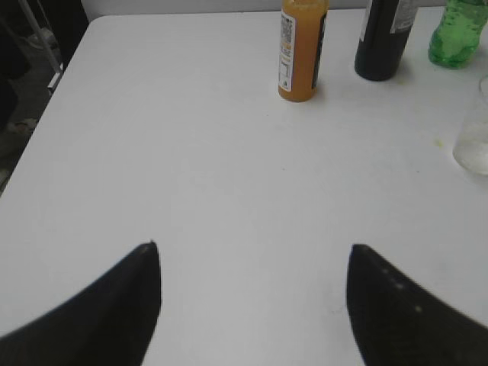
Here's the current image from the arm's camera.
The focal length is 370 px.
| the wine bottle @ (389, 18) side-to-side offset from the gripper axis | right: 6.6 inches |
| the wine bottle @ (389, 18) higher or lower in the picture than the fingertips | higher |
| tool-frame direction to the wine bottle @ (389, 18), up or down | up |
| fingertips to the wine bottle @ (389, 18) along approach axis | 15.3 inches |
